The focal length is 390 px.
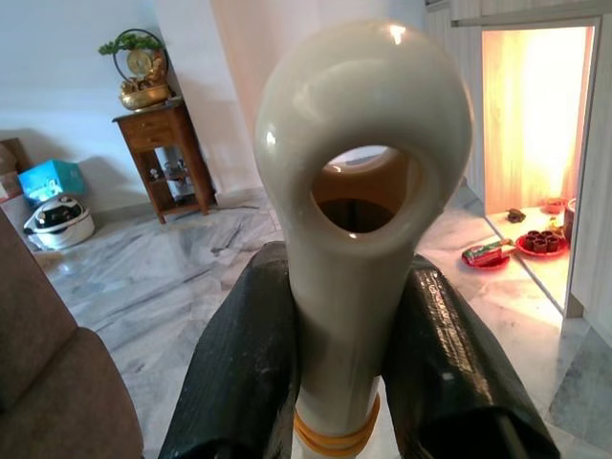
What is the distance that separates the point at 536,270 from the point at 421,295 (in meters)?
1.41

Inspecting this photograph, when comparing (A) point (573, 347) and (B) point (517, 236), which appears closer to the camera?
(A) point (573, 347)

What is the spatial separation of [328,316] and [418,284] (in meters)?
0.02

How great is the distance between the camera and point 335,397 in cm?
8.5

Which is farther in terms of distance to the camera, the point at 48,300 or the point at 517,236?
the point at 517,236

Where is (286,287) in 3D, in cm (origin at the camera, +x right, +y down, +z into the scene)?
(-0.4, 1.1, 7.1)

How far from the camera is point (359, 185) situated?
6.5 cm

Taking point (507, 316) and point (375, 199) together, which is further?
point (507, 316)

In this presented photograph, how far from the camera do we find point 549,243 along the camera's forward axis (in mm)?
1324

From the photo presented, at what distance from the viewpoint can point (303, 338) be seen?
2.81 inches

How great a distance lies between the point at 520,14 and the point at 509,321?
870mm

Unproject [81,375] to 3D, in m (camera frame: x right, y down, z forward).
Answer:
(-0.464, 0.303, 0.794)

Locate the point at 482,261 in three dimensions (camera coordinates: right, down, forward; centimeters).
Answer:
(60.2, 12.0, 135.8)

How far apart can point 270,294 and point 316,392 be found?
0.094 feet

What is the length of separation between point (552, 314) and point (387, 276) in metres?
1.27

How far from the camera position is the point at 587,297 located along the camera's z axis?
3.221 feet

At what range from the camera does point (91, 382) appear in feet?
2.65

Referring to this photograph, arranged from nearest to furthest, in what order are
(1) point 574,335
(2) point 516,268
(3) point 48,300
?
(3) point 48,300 < (1) point 574,335 < (2) point 516,268

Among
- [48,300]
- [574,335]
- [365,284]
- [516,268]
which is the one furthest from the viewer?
[516,268]

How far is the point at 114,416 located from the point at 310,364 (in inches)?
37.18

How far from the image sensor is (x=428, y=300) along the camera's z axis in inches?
2.83

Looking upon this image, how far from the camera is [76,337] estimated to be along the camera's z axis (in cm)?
81.7

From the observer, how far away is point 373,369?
0.08 meters
